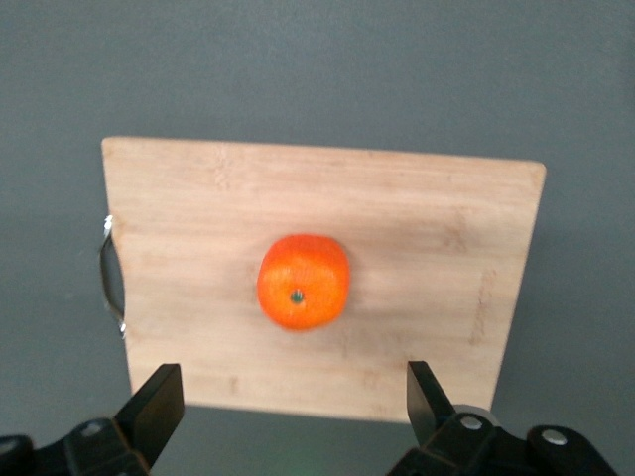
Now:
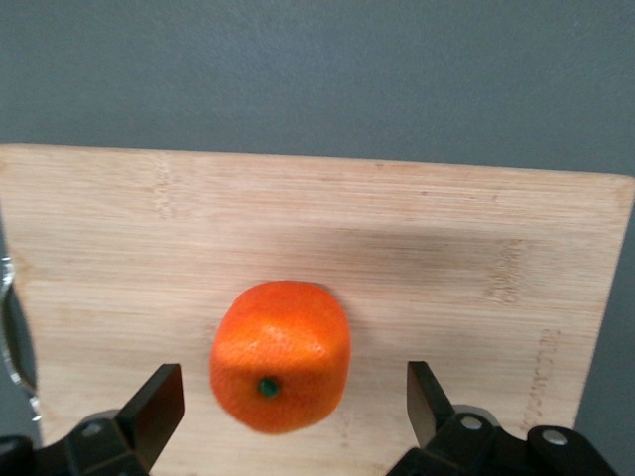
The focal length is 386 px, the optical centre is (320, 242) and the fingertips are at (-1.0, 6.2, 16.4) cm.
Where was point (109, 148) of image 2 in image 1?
[184, 140]
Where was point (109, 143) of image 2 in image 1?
[181, 136]
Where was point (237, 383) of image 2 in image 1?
[276, 294]
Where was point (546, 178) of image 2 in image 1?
[484, 164]
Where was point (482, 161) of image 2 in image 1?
[443, 151]
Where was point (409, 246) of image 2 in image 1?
[391, 211]
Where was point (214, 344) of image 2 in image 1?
[260, 274]
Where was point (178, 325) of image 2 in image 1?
[228, 267]
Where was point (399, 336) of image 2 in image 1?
[384, 275]
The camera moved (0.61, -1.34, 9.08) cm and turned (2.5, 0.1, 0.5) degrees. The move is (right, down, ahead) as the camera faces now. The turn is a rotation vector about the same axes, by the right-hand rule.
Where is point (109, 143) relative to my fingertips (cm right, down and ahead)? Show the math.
In image 1: (181, 136)
Lens distortion: small
Without the rotation = (181, 136) rotated by (-2.5, -0.1, -0.5) degrees = (181, 155)
Parallax in x = 181 - 109 = 72 px
Pixels from centre = 181 - 320 = -139 px
Depth = (focal length × move right - pixels from centre × move ahead) / parallax = (386 × 0.61 - (-139) × 9.08) / 72 = (235.46 - (-1262.12)) / 72 = 1497.58 / 72 = 20.8 cm
Right of the camera = (x - centre x) × depth / focal length = (109 - 320) × 20.8 / 386 = -11.4 cm
Down from the camera = (y - centre y) × depth / focal length = (143 - 242) × 20.8 / 386 = -5.3 cm
Offset = (right, down, depth) - fingertips = (-11.4, -5.3, 20.8) - (-1.0, 6.2, 16.4) = (-10.4, -11.5, 4.4) cm
If I closed now, would that point be between the fingertips? no
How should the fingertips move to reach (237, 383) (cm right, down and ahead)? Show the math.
In image 1: (276, 294)
Lens distortion: small
Without the rotation = (276, 294) rotated by (-2.5, -0.1, -0.5) degrees = (276, 312)
Parallax in y = 312 - 383 = -71 px
Pixels from centre = 312 - 242 = 70 px
Depth = (focal length × move down - pixels from centre × move ahead) / parallax = (386 × (-1.34) - 70 × 9.08) / (-71) = (-517.24 - 635.6) / (-71) = -1152.84 / (-71) = 16.2 cm
Right of the camera = (x - centre x) × depth / focal length = (237 - 320) × 16.2 / 386 = -3.5 cm
Down from the camera = (y - centre y) × depth / focal length = (383 - 242) × 16.2 / 386 = 5.9 cm
Offset = (right, down, depth) - fingertips = (-3.5, 5.9, 16.2) - (-1.0, 6.2, 16.4) = (-2.5, -0.3, -0.2) cm
If I closed now, would that point be between the fingertips? maybe
